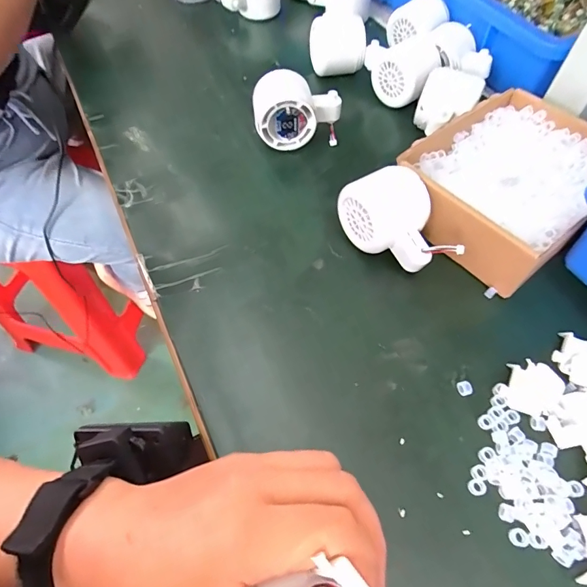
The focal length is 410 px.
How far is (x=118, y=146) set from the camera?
1.338 ft

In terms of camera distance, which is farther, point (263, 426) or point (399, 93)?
point (399, 93)

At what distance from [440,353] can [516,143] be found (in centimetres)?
22.0

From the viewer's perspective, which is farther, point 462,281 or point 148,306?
point 148,306

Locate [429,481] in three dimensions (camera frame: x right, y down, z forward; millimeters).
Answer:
(83, 115, 249)

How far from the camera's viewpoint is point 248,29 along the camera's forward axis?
1.926 feet

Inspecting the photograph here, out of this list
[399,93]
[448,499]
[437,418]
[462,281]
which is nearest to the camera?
[448,499]

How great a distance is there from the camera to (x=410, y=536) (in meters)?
0.232

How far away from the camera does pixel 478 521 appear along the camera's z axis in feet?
0.776

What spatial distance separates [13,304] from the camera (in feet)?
3.350

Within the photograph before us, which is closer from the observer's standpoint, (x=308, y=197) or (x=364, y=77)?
(x=308, y=197)

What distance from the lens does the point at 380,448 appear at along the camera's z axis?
0.259m

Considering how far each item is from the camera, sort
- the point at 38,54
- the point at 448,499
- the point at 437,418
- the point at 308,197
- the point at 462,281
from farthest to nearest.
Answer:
1. the point at 38,54
2. the point at 308,197
3. the point at 462,281
4. the point at 437,418
5. the point at 448,499

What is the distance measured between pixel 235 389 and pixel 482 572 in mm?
175

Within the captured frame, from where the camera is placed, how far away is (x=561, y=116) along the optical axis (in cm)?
37.3

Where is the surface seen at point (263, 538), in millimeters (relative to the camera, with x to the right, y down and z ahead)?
(-12, 94, 157)

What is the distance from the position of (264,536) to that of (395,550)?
110 mm

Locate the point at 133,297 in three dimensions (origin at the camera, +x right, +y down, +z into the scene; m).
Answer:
(-0.386, 0.009, 0.985)

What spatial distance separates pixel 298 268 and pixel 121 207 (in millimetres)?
169

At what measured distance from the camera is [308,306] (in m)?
0.314

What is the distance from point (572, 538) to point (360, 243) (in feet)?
0.755

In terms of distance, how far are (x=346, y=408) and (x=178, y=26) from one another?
0.623 m

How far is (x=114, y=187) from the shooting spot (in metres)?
0.378
